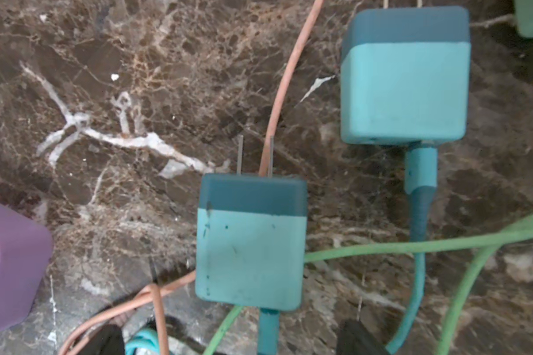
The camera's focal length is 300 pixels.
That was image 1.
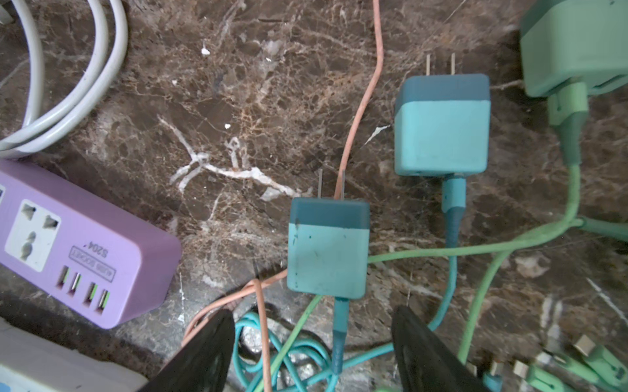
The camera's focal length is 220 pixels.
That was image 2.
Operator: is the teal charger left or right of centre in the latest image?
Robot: right
